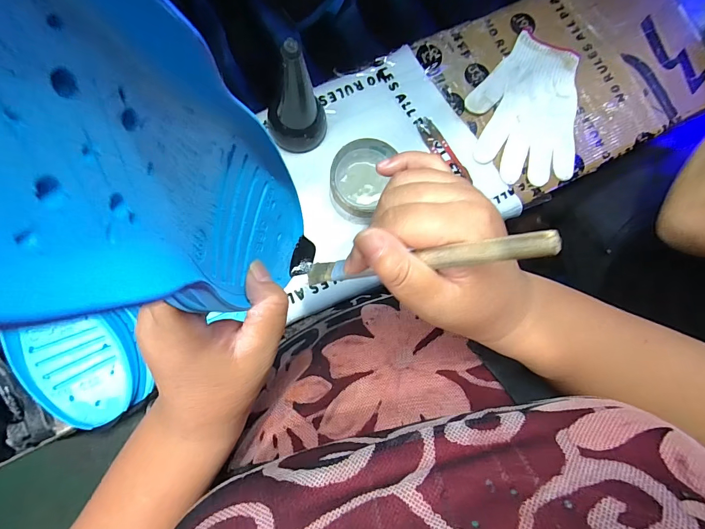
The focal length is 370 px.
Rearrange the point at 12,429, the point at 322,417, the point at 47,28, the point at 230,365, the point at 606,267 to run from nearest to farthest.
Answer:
the point at 47,28, the point at 230,365, the point at 322,417, the point at 12,429, the point at 606,267

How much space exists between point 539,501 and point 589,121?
508mm

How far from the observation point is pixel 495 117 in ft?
1.546

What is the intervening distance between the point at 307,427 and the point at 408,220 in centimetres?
15.3

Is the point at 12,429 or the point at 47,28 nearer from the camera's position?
the point at 47,28

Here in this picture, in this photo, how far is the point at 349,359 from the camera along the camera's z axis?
0.896ft

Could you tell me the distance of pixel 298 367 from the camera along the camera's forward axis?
0.290m

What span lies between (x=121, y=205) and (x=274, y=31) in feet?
1.736

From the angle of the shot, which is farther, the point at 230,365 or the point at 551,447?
the point at 230,365

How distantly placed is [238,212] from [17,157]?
0.409 ft

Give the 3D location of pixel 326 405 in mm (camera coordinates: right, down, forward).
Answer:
(-18, 95, 250)

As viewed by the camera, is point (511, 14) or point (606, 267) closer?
point (511, 14)

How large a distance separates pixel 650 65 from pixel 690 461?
571 millimetres

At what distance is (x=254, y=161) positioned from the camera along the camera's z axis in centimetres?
19.7

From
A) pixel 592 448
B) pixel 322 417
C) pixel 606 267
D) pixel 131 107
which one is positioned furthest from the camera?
pixel 606 267

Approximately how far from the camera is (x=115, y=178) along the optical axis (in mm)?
97

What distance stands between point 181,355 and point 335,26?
533mm

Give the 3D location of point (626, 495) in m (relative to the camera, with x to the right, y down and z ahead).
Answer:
(0.107, 0.090, 0.145)

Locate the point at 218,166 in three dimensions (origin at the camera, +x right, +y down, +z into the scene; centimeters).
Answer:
(-5.9, -4.4, 16.4)

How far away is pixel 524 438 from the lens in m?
0.176

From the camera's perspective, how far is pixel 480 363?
0.828 feet

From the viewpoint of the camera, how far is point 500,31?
0.495 meters

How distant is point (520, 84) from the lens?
480 millimetres
